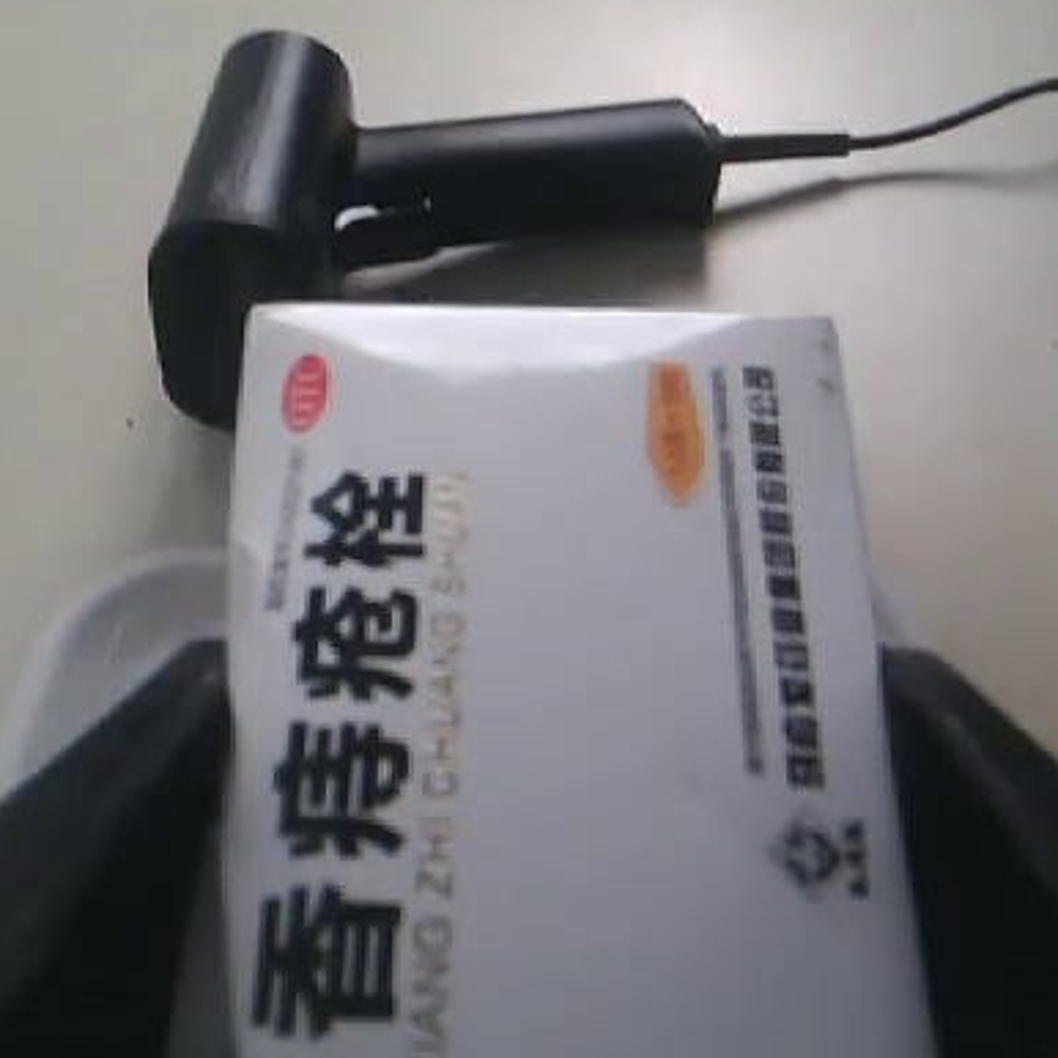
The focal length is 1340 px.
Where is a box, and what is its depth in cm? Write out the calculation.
Position in the image: (549, 694)
Endpoints: (231, 703), (881, 703)
Size in the image = 881 − 231 = 650 px
Physical size ≈ 4.9 cm
Distance from the camera = focal length × physical size ÷ size in the image = 1340 × 4.9 ÷ 650 = 10.1 cm
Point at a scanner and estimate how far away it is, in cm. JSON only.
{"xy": [426, 171], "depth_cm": 36.7}
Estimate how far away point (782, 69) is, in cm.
45.7
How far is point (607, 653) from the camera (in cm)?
10.2
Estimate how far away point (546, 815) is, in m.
0.090
